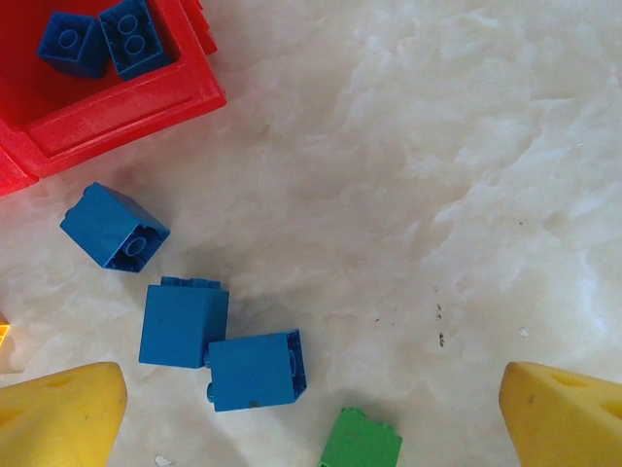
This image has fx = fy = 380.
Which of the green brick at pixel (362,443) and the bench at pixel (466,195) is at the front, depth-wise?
It's the green brick.
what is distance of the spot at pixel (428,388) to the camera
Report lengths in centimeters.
That's 19.1 cm.
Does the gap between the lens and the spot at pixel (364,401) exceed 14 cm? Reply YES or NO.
YES
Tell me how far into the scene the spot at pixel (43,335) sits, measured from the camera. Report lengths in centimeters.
The depth is 23.2 cm.
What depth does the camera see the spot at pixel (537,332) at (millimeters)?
Close to 188 mm.
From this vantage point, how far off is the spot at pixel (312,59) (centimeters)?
The spot at pixel (312,59) sits about 23.5 cm away.
